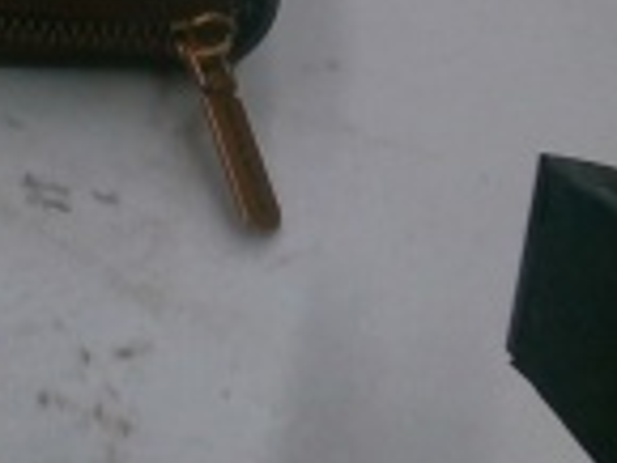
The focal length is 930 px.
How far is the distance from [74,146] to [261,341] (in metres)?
0.046

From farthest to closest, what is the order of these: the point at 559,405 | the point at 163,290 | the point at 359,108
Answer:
the point at 359,108 > the point at 163,290 > the point at 559,405

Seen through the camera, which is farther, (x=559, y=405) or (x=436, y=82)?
(x=436, y=82)

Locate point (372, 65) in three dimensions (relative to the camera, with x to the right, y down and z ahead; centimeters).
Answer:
(1.1, -3.1, 18.0)

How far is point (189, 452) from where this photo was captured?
0.127 meters

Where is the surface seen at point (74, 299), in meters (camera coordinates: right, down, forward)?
(-0.035, 0.010, 0.136)

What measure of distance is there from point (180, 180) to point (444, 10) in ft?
0.235

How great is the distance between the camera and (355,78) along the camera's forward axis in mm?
177

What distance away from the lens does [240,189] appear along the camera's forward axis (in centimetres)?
14.8

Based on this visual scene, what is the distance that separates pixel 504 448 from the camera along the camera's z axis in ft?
0.462

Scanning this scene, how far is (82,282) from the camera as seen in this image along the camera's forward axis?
0.138 metres

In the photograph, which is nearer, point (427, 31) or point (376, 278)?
point (376, 278)

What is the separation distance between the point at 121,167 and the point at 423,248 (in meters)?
0.051

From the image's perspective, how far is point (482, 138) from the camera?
0.577ft

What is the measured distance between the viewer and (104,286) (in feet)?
0.453

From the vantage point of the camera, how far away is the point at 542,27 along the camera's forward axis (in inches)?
7.77

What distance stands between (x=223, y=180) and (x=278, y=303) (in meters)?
0.024

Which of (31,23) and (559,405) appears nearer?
(559,405)

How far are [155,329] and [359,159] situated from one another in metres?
0.050

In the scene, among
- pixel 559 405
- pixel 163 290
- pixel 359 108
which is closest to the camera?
pixel 559 405

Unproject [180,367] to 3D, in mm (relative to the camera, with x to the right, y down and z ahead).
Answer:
(-19, 20, 134)

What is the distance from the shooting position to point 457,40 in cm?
18.9
